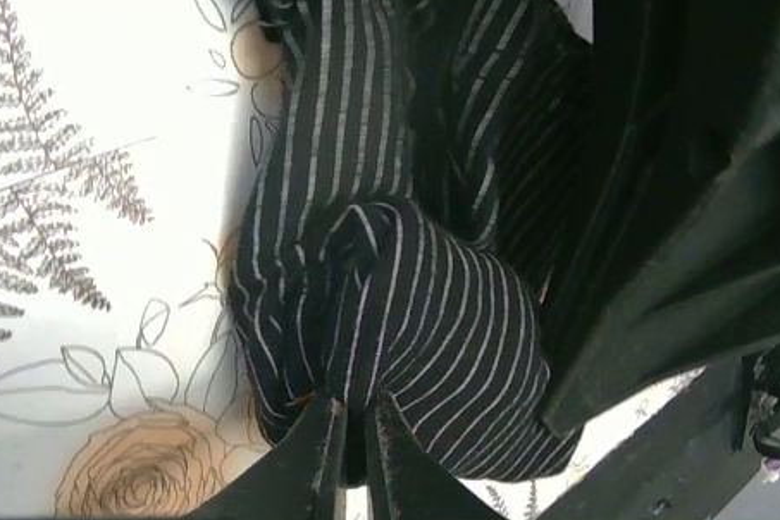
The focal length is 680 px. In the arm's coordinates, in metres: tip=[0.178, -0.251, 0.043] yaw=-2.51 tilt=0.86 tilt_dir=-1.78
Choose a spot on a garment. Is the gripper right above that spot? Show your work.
Garment: at (400, 241)
Spot straight below the gripper: (290, 367)
Error right in the picture: about 0.004 m
Error up in the picture: about 0.037 m
Picture right, in the arm's axes = (cos(yaw), sin(yaw)) = (cos(-2.51), sin(-2.51)) = (-0.807, -0.590)
Picture up, in the arm's axes = (-sin(yaw), cos(yaw)) = (0.590, -0.807)
Move = error right * picture right + error up * picture up = 0.004 * (-0.807, -0.590) + 0.037 * (0.590, -0.807) = (0.019, -0.032) m
New position = tip + move = (0.178, -0.251) + (0.019, -0.032) = (0.197, -0.283) m
Length of the move = sqrt(0.019^2 + (-0.032)^2) = 0.037 m
Lined up (within 0.02 m)? 0.037 >= 0.02, so no
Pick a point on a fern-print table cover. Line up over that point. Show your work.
Fern-print table cover: at (52, 74)
Spot straight below the gripper: (290, 367)
Error right in the picture: about -0.047 m
Error up in the picture: about 0.068 m
Picture right, in the arm's axes = (cos(yaw), sin(yaw)) = (cos(-2.51), sin(-2.51)) = (-0.807, -0.590)
Picture up, in the arm's axes = (-sin(yaw), cos(yaw)) = (0.590, -0.807)
Move = error right * picture right + error up * picture up = -0.047 * (-0.807, -0.590) + 0.068 * (0.590, -0.807) = (0.078, -0.027) m
New position = tip + move = (0.178, -0.251) + (0.078, -0.027) = (0.256, -0.278) m
Length of the move = sqrt(0.078^2 + (-0.027)^2) = 0.083 m
Lined up already (within 0.02 m)? 0.083 >= 0.02, so no
